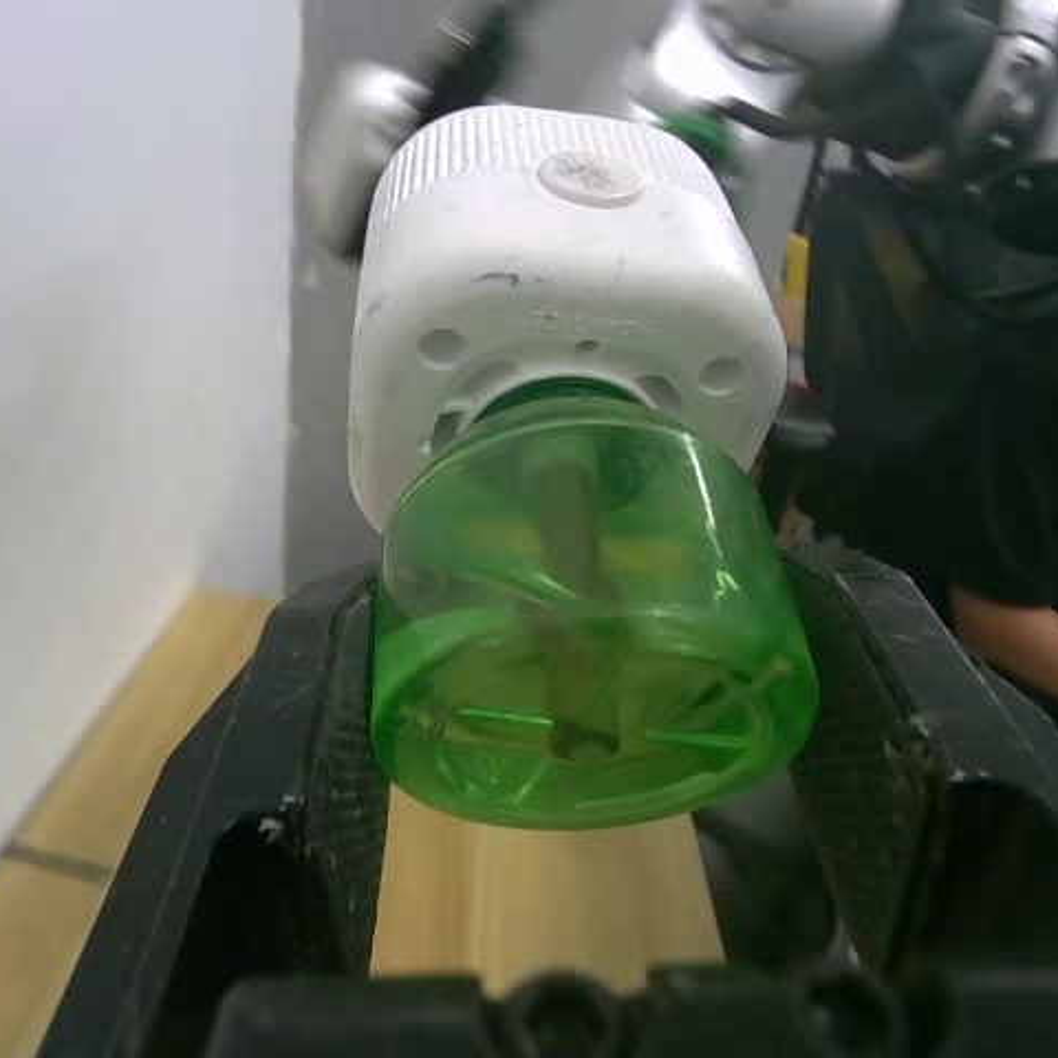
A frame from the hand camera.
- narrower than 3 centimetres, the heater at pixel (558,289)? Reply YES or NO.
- NO
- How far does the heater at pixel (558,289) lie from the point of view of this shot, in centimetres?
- It's 9.7 centimetres away.
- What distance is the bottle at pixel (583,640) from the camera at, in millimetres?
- Roughly 75 millimetres.
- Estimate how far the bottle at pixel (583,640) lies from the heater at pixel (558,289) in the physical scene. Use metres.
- Estimated: 0.043 metres.
